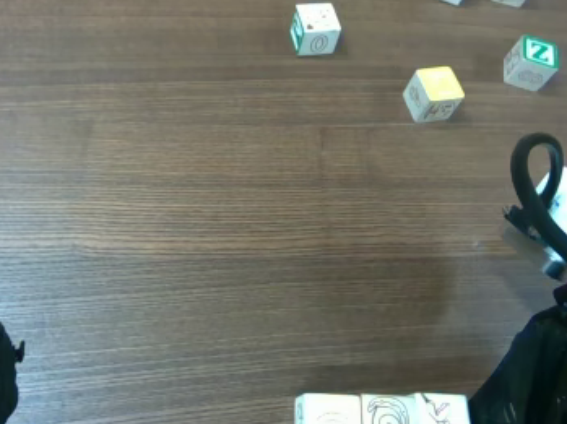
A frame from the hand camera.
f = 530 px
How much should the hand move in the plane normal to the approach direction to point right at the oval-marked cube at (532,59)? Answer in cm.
right: 21.0 / down: 3.8

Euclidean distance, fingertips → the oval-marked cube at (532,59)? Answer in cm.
40.8

